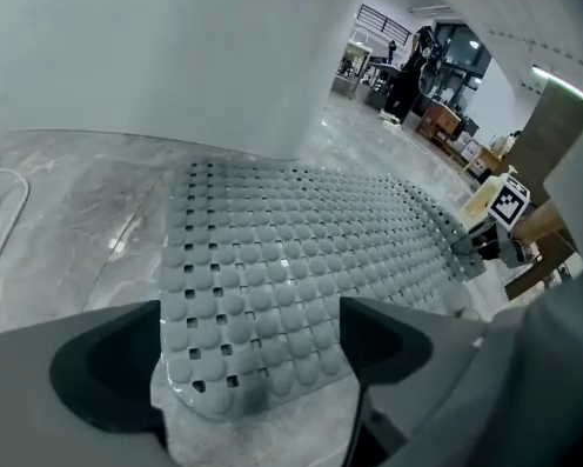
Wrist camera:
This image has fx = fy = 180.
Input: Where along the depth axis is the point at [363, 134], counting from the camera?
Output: 0.819 m
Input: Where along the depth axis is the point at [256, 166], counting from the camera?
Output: 0.328 m
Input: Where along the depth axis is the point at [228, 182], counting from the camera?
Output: 0.273 m
